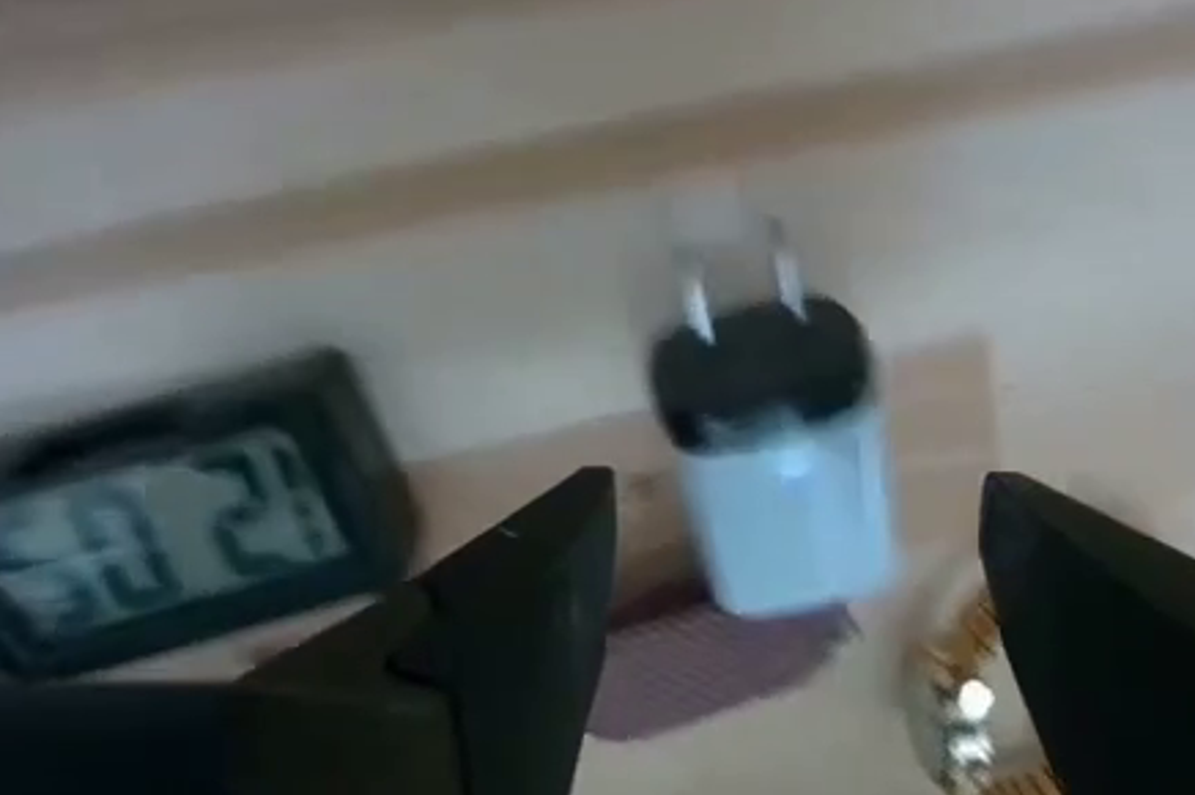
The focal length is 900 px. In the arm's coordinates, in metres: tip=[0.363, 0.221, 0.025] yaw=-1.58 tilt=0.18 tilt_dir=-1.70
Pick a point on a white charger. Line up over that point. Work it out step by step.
White charger: at (771, 450)
Where the gripper would land: (793, 489)
Gap right in the image ≈ -0.003 m
Gap up in the image ≈ 0.006 m
Image right, in the arm's axes = (cos(yaw), sin(yaw)) = (cos(-1.58), sin(-1.58)) = (-0.009, -1.000)
Image up, in the arm's axes = (-sin(yaw), cos(yaw)) = (1.000, -0.009)
Move = gap right * image right + gap up * image up = -0.003 * (-0.009, -1.000) + 0.006 * (1.000, -0.009) = (0.006, 0.003) m
Goal = tip + move = (0.363, 0.221) + (0.006, 0.003) = (0.369, 0.224) m
Distance to move = sqrt(0.006^2 + 0.003^2) = 0.007 m
Already lined up (within 0.02 m)? 0.007 < 0.02, so yes
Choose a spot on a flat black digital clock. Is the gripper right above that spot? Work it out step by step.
Flat black digital clock: at (141, 538)
Where the gripper would land: (793, 489)
Gap right in the image ≈ -0.087 m
Gap up in the image ≈ -0.010 m
Image right, in the arm's axes = (cos(yaw), sin(yaw)) = (cos(-1.58), sin(-1.58)) = (-0.009, -1.000)
Image up, in the arm's axes = (-sin(yaw), cos(yaw)) = (1.000, -0.009)
Move = gap right * image right + gap up * image up = -0.087 * (-0.009, -1.000) + (-0.010) * (1.000, -0.009) = (-0.009, 0.087) m
Goal = tip + move = (0.363, 0.221) + (-0.009, 0.087) = (0.354, 0.308) m
Distance to move = sqrt((-0.009)^2 + 0.087^2) = 0.087 m
Lined up (within 0.02 m)? 0.087 >= 0.02, so no
